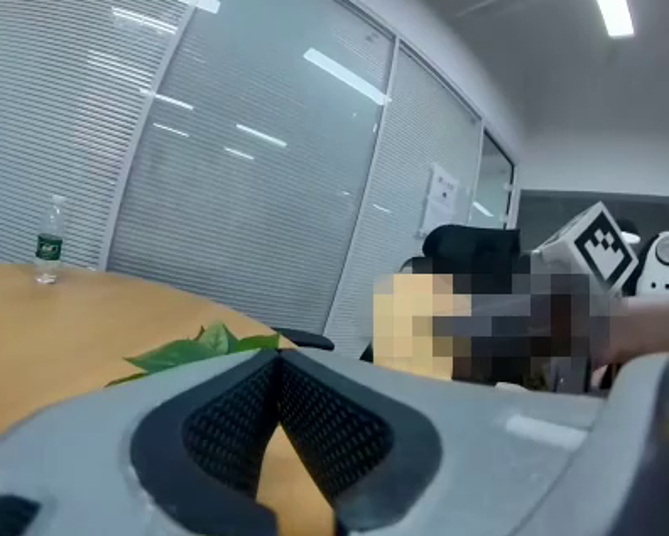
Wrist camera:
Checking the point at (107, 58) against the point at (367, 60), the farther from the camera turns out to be the point at (367, 60).
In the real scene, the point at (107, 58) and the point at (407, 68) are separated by 1687 mm, point to point.
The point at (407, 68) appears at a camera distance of 1371 mm.
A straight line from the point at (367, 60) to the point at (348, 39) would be 157 mm long.
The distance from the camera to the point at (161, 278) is 869 mm.
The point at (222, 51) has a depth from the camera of 757 mm.
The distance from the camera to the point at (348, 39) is 1082 mm.
